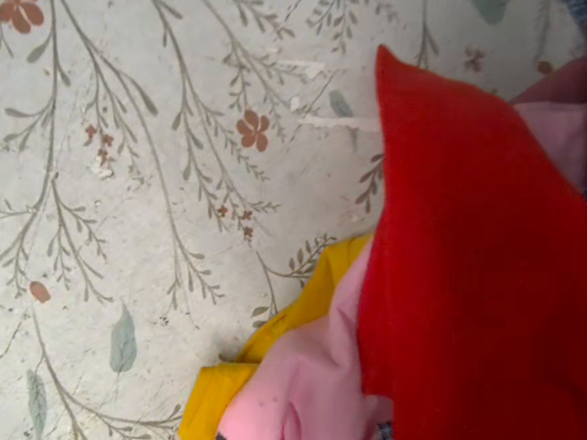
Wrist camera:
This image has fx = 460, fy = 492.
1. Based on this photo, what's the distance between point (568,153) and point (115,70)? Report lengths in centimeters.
17.7
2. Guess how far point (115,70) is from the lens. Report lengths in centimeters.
17.2
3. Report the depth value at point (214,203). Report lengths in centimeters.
18.4
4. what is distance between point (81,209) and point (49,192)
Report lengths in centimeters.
1.2
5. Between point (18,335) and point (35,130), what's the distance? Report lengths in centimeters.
7.1
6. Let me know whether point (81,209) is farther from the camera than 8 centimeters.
Yes
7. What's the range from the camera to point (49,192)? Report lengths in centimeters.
16.8
